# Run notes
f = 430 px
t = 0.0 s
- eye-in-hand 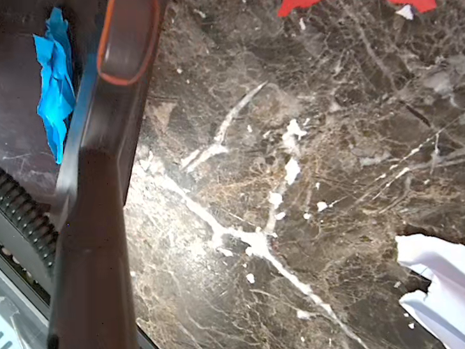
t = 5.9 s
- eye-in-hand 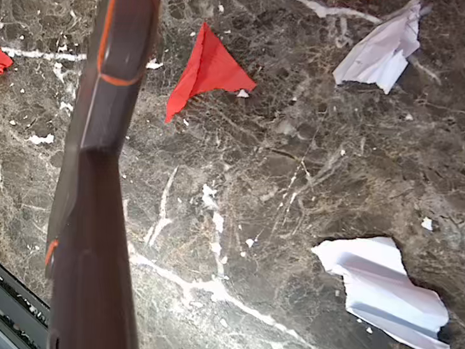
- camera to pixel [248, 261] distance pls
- 36.8cm
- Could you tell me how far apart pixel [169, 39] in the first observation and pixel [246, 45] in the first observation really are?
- 4.6cm
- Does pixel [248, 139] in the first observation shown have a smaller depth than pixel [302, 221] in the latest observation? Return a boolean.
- True
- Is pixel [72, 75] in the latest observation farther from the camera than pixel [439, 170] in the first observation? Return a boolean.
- True
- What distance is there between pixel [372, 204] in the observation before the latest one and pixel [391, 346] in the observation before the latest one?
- 9.6cm
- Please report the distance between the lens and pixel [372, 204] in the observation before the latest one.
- 30.6cm
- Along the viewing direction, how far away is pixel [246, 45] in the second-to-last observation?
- 27.4cm
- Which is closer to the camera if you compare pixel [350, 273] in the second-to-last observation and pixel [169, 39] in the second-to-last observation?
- Pixel [169, 39] in the second-to-last observation
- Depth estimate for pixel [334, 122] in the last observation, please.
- 35.5cm
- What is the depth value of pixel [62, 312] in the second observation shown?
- 8.8cm
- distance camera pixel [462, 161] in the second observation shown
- 34.2cm
